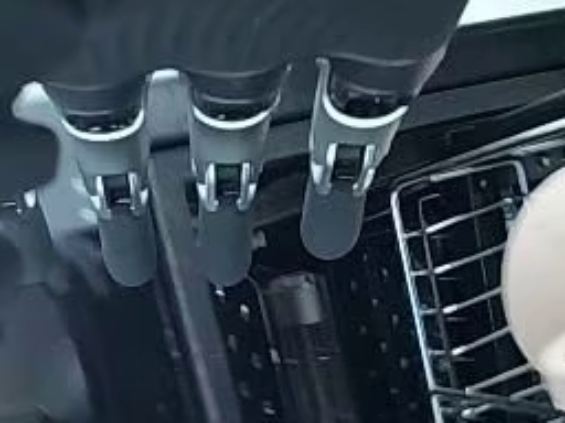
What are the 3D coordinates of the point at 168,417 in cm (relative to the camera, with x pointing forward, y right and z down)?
(22.2, -3.8, 6.8)

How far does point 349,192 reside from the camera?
0.16 metres

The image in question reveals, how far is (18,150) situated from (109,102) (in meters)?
0.06

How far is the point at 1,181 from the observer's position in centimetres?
6.2

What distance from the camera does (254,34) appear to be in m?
0.09

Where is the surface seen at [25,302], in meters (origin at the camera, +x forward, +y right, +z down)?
(0.203, -0.078, 0.027)

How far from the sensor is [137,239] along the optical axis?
0.17 meters

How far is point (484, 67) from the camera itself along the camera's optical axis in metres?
0.28

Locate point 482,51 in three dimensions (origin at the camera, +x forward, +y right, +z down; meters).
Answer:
(0.282, 0.071, -0.055)

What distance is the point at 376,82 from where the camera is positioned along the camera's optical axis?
0.378 ft

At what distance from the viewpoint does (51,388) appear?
0.21 meters

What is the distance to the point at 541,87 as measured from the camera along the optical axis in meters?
0.29

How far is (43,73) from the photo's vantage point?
65 mm
